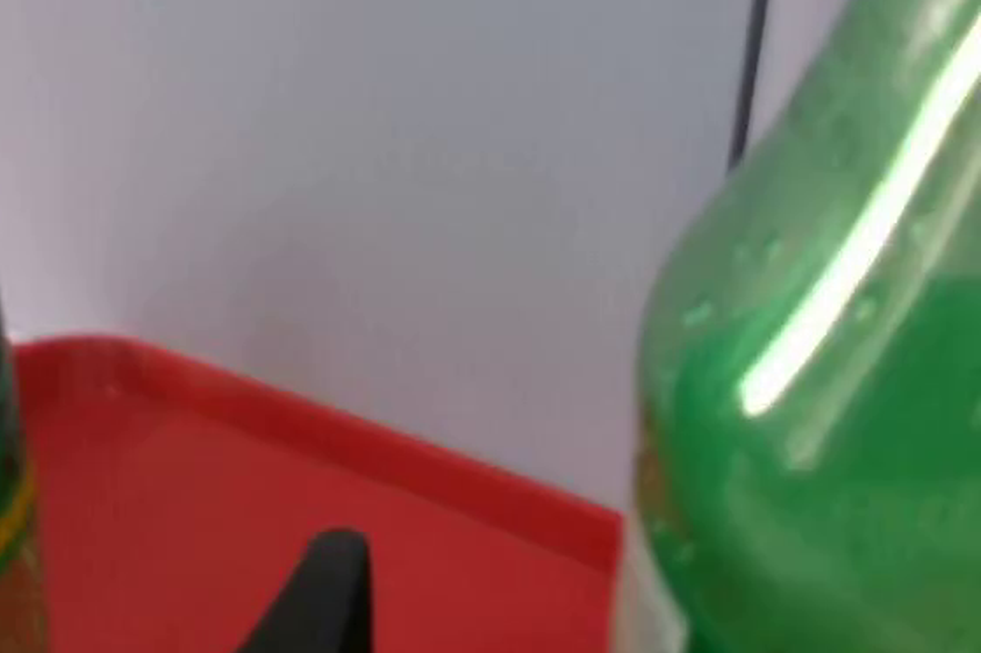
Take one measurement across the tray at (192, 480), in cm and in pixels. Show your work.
True size ~ 16.1 cm
Opposite edges: (41, 518), (616, 518)
Apparent size = 616 - 41 = 575 px
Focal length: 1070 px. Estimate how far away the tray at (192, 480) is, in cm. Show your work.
Distance = focal length * true size / apparent size = 1070 * 16.1 / 575 = 30.0 cm
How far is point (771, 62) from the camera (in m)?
0.209
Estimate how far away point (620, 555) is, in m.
0.283
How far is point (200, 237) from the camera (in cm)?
32.2
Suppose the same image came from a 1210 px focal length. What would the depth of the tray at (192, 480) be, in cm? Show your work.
Distance = focal length * true size / apparent size = 1210 * 16.1 / 575 = 33.9 cm
